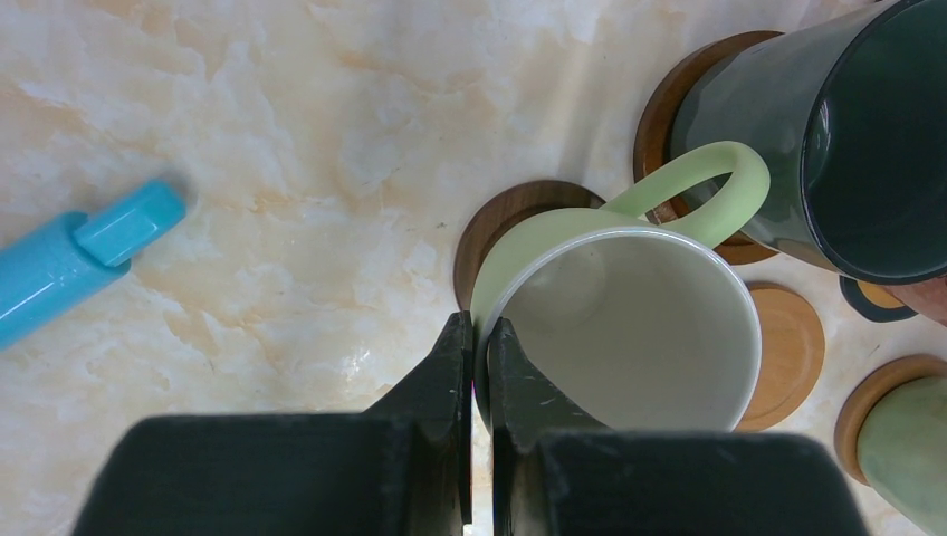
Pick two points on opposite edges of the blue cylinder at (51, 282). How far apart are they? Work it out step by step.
Actual size ≈ 3.1 cm
Edges: (24, 237), (67, 309)
Apparent size = √((67 − 24)² + (309 − 237)²) = 84 px
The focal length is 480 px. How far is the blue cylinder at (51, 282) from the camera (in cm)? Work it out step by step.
Depth = focal length × actual size / apparent size = 480 × 3.1 / 84 = 17.7 cm
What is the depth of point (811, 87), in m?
0.14
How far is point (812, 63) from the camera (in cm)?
14.6
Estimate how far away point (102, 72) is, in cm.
19.4
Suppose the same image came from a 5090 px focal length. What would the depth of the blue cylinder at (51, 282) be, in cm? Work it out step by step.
Depth = focal length × actual size / apparent size = 5090 × 3.1 / 84 = 187.8 cm
